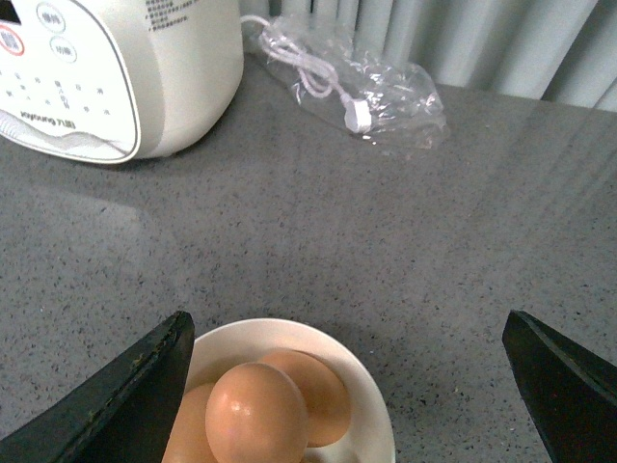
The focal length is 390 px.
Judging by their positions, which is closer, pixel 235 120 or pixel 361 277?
pixel 361 277

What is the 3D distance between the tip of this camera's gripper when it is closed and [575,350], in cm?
5.3

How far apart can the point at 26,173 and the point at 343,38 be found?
356 mm

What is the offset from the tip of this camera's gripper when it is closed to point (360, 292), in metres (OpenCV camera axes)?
(0.029, 0.018, 0.178)

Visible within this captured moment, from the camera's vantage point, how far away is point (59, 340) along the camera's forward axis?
237 millimetres

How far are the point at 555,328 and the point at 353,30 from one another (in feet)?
1.283

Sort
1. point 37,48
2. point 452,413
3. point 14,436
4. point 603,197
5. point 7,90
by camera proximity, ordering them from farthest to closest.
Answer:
point 603,197, point 7,90, point 37,48, point 452,413, point 14,436

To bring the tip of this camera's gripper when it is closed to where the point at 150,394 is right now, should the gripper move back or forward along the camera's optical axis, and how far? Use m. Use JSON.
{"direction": "back", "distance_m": 0.021}

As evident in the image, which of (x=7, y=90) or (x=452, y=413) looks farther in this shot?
(x=7, y=90)

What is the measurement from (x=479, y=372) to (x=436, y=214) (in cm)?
14.4

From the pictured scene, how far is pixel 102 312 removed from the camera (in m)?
0.252

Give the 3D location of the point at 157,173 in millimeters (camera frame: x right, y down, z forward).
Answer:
(-138, -58, 349)

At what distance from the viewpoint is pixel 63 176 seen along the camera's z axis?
13.23 inches

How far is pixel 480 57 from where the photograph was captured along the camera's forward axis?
486 mm

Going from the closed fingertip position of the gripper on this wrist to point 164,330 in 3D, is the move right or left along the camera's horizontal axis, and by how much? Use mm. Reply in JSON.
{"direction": "left", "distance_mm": 41}

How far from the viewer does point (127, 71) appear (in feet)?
0.838

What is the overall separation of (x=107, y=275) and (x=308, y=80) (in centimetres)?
31.3

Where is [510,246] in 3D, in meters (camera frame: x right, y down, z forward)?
(0.169, 0.009, 0.321)

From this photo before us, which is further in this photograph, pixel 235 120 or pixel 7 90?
pixel 235 120

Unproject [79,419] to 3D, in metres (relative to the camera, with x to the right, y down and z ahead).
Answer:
(-0.038, 0.030, 0.063)

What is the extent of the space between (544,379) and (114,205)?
321 millimetres

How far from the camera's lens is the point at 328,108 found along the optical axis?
0.434m

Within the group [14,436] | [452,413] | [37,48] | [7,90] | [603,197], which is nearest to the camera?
[14,436]

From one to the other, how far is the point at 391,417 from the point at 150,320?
162 mm

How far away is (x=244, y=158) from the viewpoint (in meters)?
0.372

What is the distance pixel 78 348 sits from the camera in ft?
0.771

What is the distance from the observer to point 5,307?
0.249 meters
